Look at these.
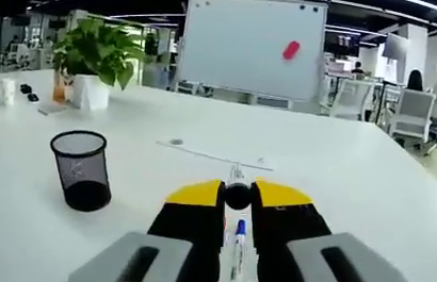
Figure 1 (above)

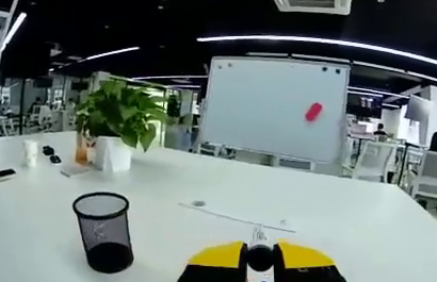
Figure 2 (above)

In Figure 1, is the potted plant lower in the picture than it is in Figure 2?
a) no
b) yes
a
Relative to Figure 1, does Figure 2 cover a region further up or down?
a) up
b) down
a
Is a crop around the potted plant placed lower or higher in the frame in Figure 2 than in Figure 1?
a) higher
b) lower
b
